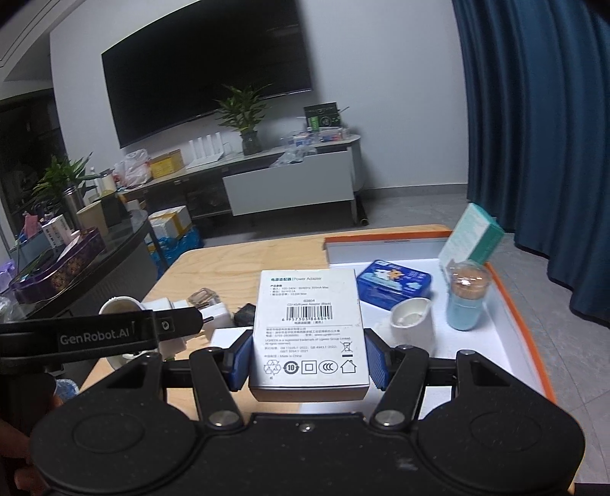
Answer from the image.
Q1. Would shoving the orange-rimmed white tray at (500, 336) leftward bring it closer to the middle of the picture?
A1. yes

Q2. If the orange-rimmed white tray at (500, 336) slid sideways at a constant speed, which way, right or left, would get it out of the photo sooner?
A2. right

